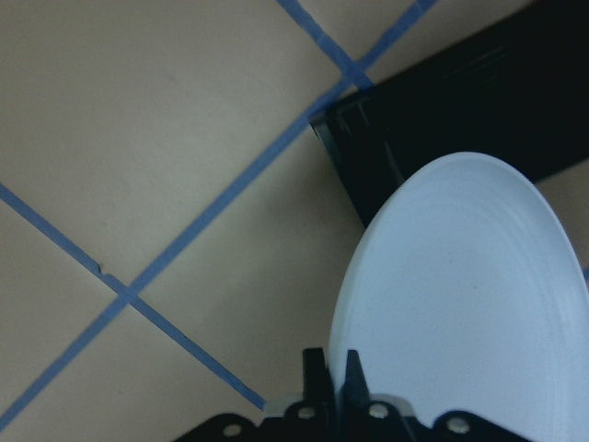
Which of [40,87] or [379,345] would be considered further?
[40,87]

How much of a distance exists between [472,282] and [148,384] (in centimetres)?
26.7

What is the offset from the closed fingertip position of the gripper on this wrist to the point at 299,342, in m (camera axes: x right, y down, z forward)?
(-0.010, 0.038, 0.181)

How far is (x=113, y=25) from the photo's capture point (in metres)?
0.274

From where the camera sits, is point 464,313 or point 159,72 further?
point 159,72

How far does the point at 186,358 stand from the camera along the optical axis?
342 millimetres

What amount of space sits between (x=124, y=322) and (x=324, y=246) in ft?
0.546

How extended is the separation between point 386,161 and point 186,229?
0.151m

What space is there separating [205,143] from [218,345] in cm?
16.0

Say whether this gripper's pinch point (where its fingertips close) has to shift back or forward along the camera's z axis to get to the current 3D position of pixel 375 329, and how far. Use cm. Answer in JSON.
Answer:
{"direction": "forward", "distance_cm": 2.7}

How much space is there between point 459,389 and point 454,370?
0.011 metres

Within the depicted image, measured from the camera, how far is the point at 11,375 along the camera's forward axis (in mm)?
343

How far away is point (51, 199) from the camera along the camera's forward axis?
304 mm

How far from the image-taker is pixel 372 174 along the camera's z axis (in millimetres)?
294

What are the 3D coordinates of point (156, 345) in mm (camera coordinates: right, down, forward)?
(-111, 97, 338)

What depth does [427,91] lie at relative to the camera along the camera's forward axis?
280mm

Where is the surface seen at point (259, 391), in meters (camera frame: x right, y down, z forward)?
(-0.031, 0.140, 0.354)

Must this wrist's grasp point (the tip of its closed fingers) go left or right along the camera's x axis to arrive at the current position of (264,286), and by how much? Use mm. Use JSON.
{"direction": "left", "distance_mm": 37}

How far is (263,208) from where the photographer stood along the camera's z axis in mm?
309

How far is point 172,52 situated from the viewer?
0.279 metres

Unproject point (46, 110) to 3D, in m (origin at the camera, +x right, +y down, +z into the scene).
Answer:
(-0.169, -0.076, 0.287)

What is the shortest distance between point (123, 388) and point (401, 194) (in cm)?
29.0

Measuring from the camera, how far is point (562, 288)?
0.244 m

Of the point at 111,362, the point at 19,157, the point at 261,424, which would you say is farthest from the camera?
the point at 111,362

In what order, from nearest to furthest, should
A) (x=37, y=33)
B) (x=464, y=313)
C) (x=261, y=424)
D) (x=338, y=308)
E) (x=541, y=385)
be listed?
(x=261, y=424), (x=338, y=308), (x=464, y=313), (x=541, y=385), (x=37, y=33)

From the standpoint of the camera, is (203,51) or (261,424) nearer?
(261,424)

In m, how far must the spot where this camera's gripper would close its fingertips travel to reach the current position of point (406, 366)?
0.053
